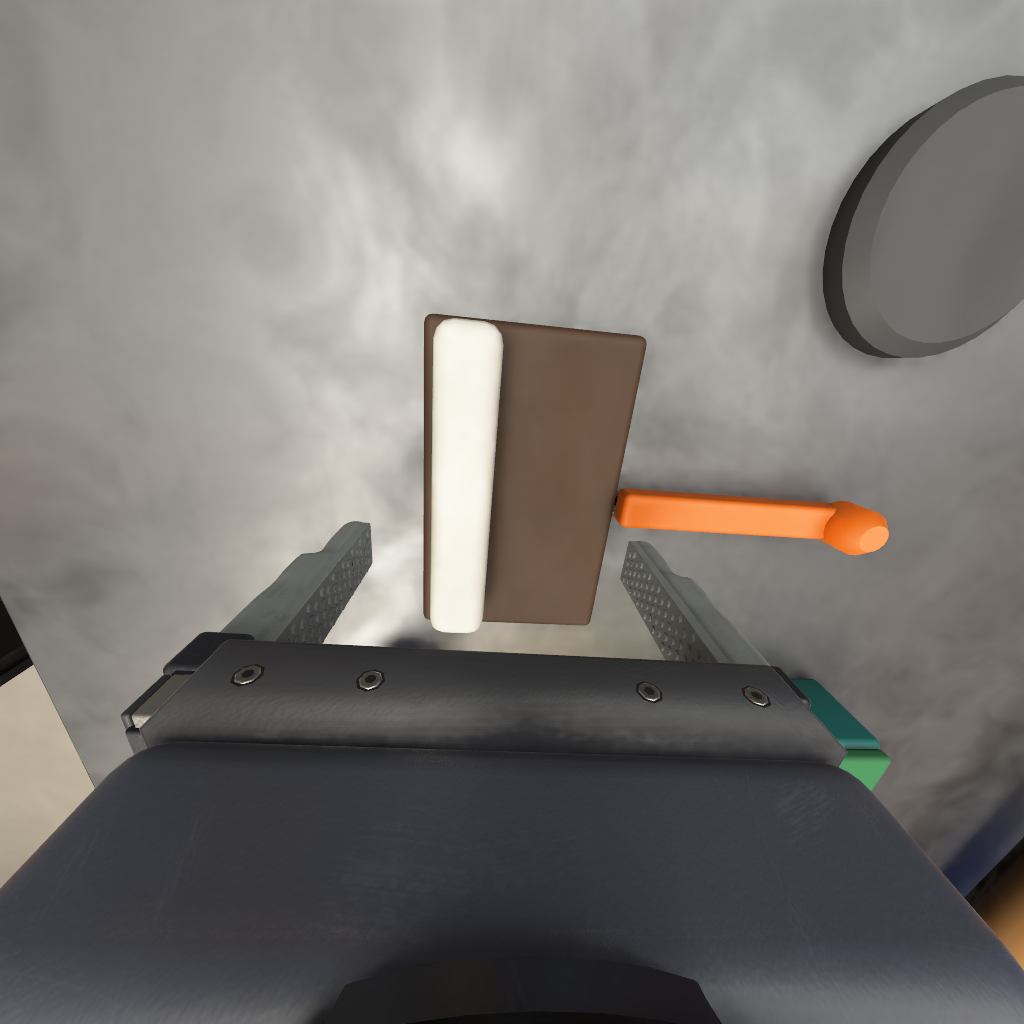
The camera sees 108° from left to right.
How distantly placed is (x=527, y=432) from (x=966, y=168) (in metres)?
0.193

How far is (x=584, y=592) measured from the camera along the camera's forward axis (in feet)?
0.698

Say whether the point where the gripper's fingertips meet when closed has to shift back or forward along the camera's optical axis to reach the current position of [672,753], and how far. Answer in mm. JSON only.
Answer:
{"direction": "back", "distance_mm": 104}

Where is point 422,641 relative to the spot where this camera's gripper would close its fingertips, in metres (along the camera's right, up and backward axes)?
(-0.050, -0.063, -0.066)

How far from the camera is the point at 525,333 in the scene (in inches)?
6.33

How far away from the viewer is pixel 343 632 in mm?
223

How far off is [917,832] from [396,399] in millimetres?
576

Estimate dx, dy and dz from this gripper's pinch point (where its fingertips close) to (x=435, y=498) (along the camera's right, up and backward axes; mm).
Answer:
(-29, 24, -3)

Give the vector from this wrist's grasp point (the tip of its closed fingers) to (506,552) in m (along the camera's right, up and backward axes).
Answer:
(0.002, -0.004, -0.037)

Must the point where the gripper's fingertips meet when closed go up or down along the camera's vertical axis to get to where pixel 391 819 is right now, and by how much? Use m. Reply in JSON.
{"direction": "down", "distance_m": 0.020}

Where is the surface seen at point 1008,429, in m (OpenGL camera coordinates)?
(0.266, 0.044, -0.198)

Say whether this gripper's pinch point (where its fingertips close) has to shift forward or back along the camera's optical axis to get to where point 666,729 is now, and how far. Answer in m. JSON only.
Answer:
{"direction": "back", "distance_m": 0.101}

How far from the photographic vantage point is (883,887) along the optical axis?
0.044 metres

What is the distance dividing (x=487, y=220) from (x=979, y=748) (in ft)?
1.703

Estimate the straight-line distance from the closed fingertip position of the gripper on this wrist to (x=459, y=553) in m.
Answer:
0.023

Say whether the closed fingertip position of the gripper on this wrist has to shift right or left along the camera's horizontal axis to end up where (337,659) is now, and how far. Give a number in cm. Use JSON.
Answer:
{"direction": "left", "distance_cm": 2.7}

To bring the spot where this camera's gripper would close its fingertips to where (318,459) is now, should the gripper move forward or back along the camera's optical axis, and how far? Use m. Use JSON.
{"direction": "forward", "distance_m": 0.021}

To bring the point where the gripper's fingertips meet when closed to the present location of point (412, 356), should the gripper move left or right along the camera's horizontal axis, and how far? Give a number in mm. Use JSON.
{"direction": "left", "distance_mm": 40}

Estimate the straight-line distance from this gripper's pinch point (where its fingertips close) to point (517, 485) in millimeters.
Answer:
40

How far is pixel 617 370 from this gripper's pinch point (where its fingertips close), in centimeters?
9.8
